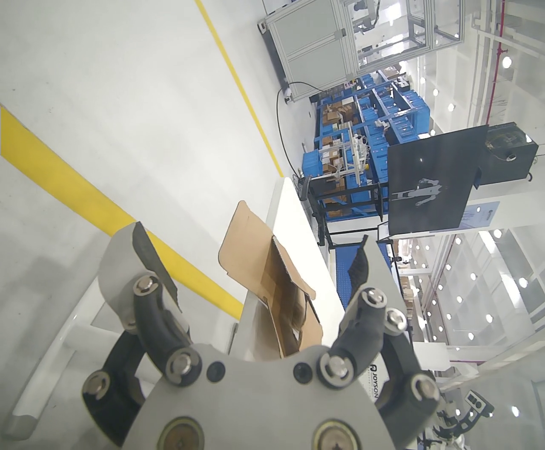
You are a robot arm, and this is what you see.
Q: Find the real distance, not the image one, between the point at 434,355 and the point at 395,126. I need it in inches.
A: 190.7 inches
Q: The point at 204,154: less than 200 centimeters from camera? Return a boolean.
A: true
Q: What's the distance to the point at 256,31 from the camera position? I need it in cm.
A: 216.4 centimeters
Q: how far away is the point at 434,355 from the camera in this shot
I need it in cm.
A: 414.8 centimeters
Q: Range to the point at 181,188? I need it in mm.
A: 942 millimeters
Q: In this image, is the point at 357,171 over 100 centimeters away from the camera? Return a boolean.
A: true
